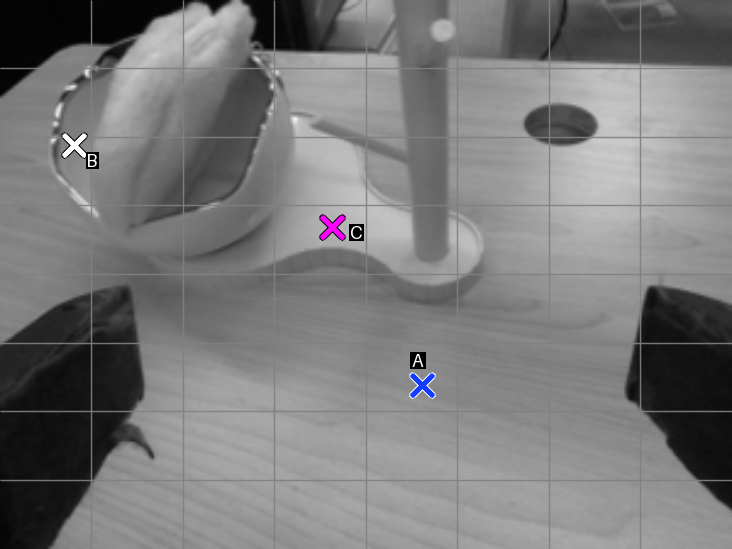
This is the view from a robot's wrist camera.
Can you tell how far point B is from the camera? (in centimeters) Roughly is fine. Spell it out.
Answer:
twenty-eight centimetres
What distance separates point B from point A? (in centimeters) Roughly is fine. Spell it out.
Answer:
twenty-four centimetres
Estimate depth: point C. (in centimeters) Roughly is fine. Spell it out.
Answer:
thirty-one centimetres
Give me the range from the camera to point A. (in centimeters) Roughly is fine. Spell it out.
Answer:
twenty-five centimetres
